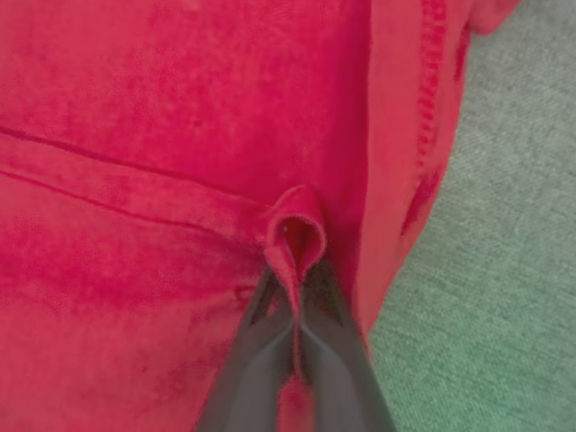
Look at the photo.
How far does the camera sit from the spot at (347, 383), in m? Answer in JSON.
Answer: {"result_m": 0.065}
How far does the camera sit from the spot at (453, 416), in m? Answer in JSON.
Answer: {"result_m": 0.102}
How far does the camera sit from the spot at (2, 235), in m? Answer in JSON.
Answer: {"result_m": 0.106}
How far does the camera sit from the spot at (44, 201), in m? Answer in JSON.
Answer: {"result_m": 0.104}
How far does the camera sit from the spot at (441, 351), in m? Answer in JSON.
Answer: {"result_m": 0.101}
How far does the camera sit from the spot at (55, 68), in m? Answer in JSON.
Answer: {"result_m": 0.102}
Tell me how far into the scene the spot at (345, 83) sits, measured from the camera. Answer in m. Answer in JSON.
Answer: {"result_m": 0.093}
